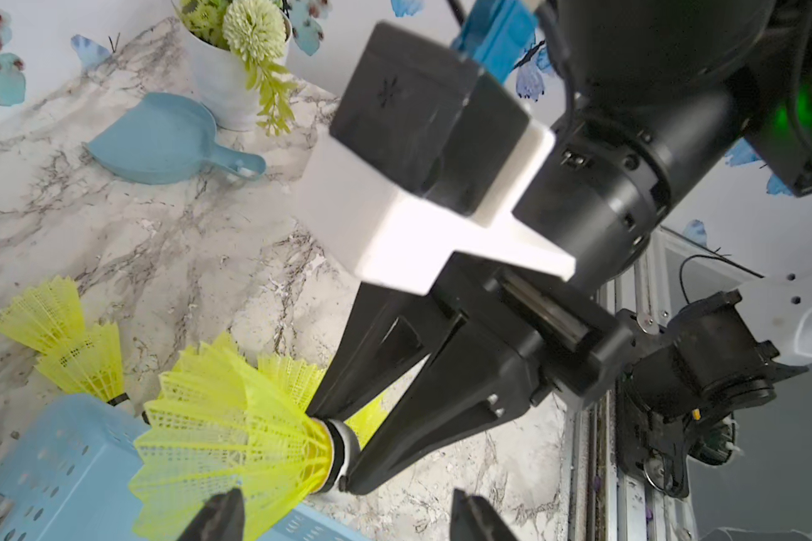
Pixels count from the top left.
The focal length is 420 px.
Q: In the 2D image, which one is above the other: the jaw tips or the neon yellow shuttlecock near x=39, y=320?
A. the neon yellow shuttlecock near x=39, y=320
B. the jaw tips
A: A
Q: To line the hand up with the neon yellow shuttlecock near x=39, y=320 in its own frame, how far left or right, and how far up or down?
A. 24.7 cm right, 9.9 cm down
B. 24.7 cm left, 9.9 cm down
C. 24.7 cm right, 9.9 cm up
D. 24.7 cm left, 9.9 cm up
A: B
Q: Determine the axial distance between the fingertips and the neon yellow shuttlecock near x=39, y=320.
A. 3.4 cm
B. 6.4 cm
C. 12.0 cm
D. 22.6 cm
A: D
